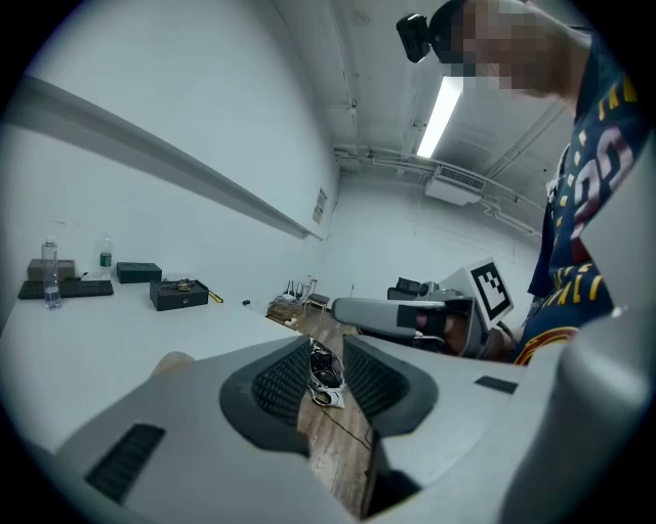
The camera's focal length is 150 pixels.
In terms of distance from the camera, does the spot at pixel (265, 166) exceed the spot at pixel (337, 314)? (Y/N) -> Y.
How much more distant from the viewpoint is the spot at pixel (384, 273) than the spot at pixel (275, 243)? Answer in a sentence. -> That's about 99 cm.
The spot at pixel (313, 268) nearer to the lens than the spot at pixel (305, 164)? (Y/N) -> N.
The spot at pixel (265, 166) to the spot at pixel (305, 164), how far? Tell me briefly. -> Around 76 cm.
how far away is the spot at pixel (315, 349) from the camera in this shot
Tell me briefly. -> 145 cm.
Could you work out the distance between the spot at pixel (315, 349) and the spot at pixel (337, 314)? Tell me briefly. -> 156 cm or so.
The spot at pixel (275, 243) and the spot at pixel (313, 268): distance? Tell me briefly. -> About 132 cm, straight-line.
